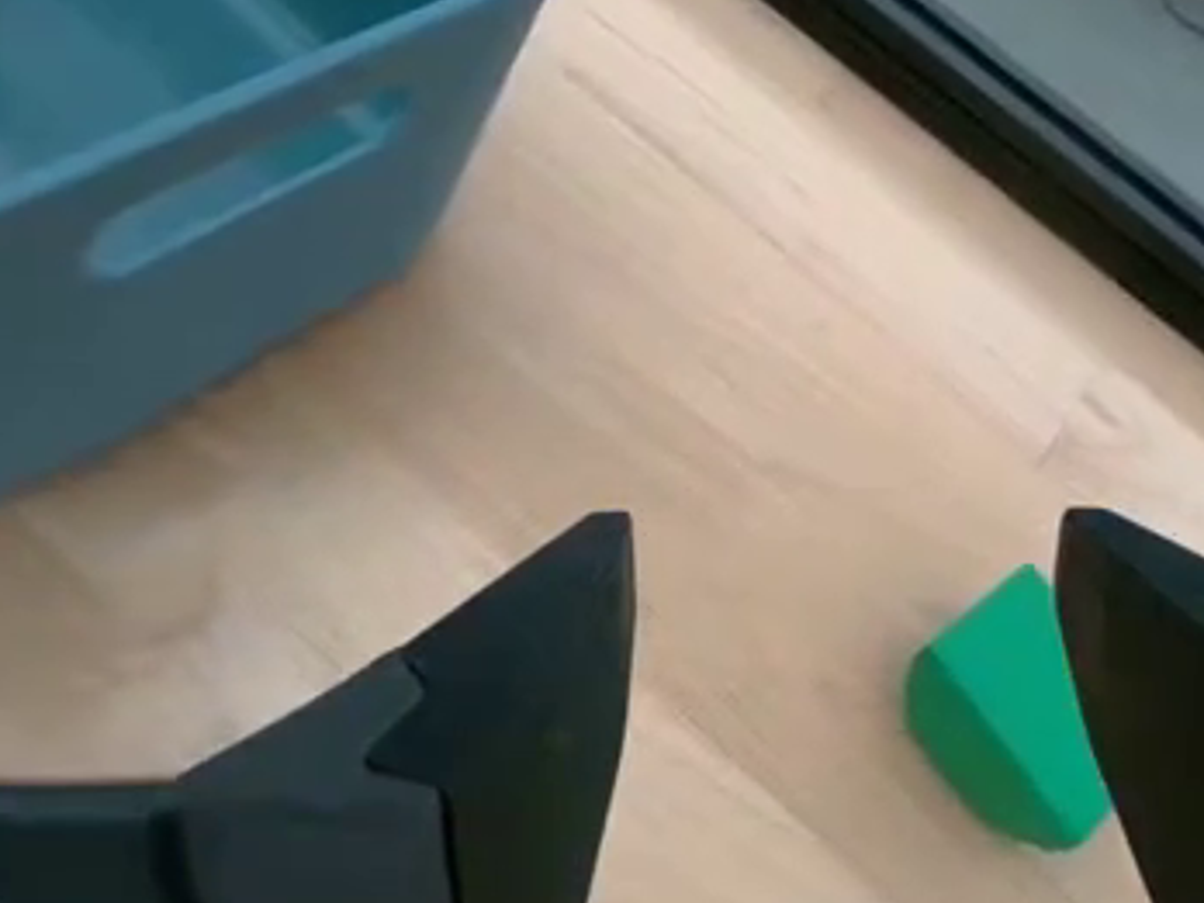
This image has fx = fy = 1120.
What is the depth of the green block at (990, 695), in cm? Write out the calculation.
True size ≈ 3.9 cm
Edges: (967, 609), (1031, 846)
Size in pixels = √((1031 − 967)² + (846 − 609)²) = 245 px
Distance = focal length × true size ÷ size in pixels = 1120 × 3.9 ÷ 245 = 17.8 cm
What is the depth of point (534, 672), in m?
0.072
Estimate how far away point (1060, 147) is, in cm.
27.1
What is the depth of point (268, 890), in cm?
4.1
